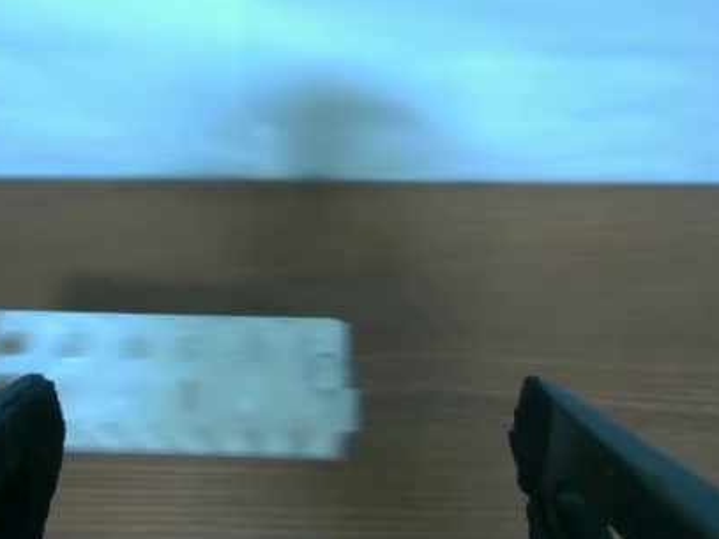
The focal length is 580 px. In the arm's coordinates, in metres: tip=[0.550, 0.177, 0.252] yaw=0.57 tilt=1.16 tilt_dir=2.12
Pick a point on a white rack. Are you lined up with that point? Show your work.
White rack: pixel (165, 382)
Going straight down, the gripper lands at: (301, 535)
Error right in the image: about -0.065 m
Error up in the image: about 0.055 m
Image right, in the arm's axes = (cos(yaw), sin(yaw)) = (cos(0.57), sin(0.57)) = (0.842, 0.540)
Image up, in the arm's axes = (-sin(yaw), cos(yaw)) = (-0.540, 0.842)
Move = error right * image right + error up * image up = -0.065 * (0.842, 0.540) + 0.055 * (-0.540, 0.842) = (-0.084, 0.011) m
Goal = tip + move = (0.550, 0.177) + (-0.084, 0.011) = (0.466, 0.188) m
Length of the move = sqrt((-0.084)^2 + 0.011^2) = 0.085 m
Lined up (within 0.02 m)? 0.085 >= 0.02, so no
